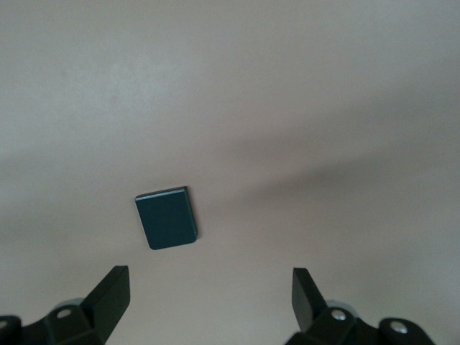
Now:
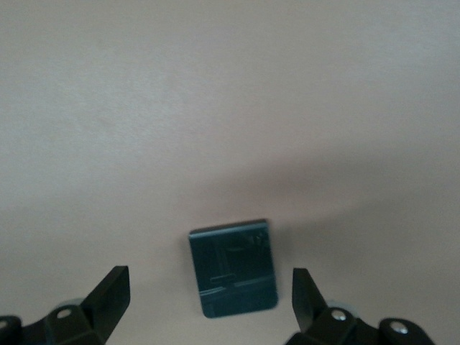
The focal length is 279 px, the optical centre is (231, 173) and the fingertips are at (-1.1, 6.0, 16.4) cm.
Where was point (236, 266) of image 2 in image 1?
[168, 217]
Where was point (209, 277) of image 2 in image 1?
[151, 224]
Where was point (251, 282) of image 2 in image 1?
[179, 226]
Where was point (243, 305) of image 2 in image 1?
[175, 241]
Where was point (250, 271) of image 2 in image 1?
[177, 219]
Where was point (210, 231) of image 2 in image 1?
[149, 195]
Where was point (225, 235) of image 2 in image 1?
[159, 197]
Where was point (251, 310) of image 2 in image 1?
[180, 244]
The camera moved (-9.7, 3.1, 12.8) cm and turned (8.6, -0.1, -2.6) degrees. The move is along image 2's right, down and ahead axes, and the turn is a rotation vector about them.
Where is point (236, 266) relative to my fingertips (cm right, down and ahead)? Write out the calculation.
Match in image 1: (168, 217)
Lens distortion: small
Corrected for the turn = (168, 217) rotated by (-8.6, 0.1, 2.6) degrees = (163, 258)
Parallax in x = 163 − 236 = -73 px
Pixels from centre = 163 − 231 = -68 px
Depth = (focal length × move right − pixels from centre × move ahead) / parallax = (279 × (-9.7) − (-68) × 12.8) / (-73) = (-2706.3 − (-870.4)) / (-73) = -1835.9 / (-73) = 25.1 cm
Right of the camera = (x − centre x) × depth / focal length = (236 − 231) × 25.1 / 279 = 0.4 cm
Down from the camera = (y − centre y) × depth / focal length = (266 − 173) × 25.1 / 279 = 8.4 cm
Offset = (right, down, depth) − fingertips = (0.4, 8.4, 25.1) − (-1.1, 6.0, 16.4) = (1.5, 2.4, 8.7) cm
If I closed now, would that point be between the fingertips? no
